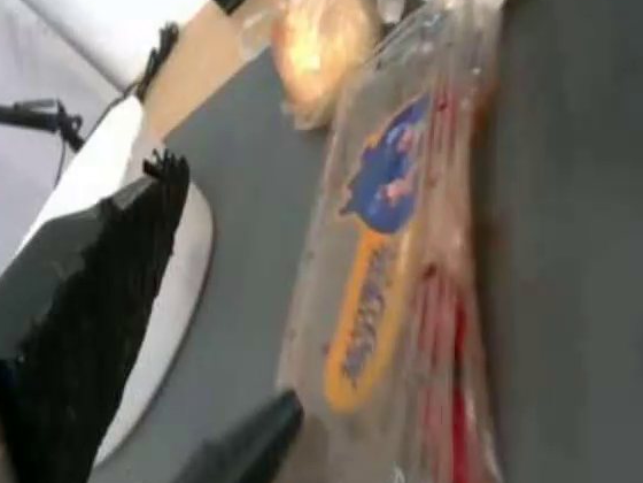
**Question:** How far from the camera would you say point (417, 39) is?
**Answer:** 30.7 centimeters.

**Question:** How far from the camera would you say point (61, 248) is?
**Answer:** 9.8 centimeters.

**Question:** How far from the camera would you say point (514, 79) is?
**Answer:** 28.3 centimeters.

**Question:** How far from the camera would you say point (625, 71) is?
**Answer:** 23.4 centimeters.

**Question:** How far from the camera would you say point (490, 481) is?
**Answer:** 20.1 centimeters.

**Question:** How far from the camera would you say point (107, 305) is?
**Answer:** 10.1 centimeters.

